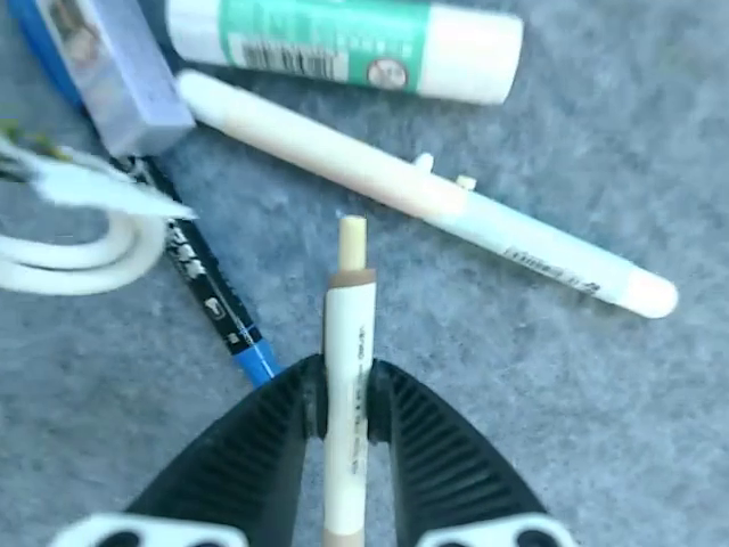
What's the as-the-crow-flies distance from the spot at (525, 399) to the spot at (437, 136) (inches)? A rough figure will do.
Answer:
Approximately 3 in
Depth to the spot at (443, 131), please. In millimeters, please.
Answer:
Approximately 141 mm
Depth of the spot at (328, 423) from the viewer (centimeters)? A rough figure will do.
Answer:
Approximately 12 cm
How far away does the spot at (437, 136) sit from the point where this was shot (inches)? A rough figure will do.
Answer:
Approximately 6 in
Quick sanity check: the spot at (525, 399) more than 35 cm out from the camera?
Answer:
No
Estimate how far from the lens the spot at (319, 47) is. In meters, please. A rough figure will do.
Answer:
Approximately 0.12 m
